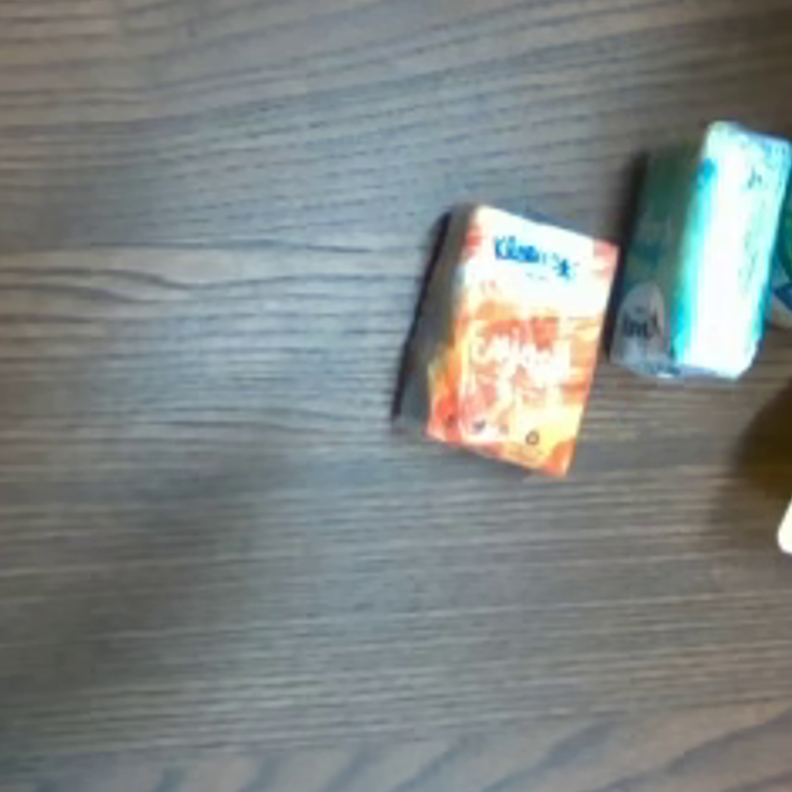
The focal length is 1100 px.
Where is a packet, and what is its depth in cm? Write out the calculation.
Position in the image: (520, 284)
Edges: (475, 449), (542, 227)
Span in the image = √((542 - 475)² + (449 - 227)²) = 232 px
Physical span ≈ 7.2 cm
Distance from the camera = focal length × physical span / span in the image = 1100 × 7.2 / 232 = 34.1 cm
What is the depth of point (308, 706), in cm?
34.7
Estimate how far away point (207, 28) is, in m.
0.357
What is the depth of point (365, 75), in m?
0.364
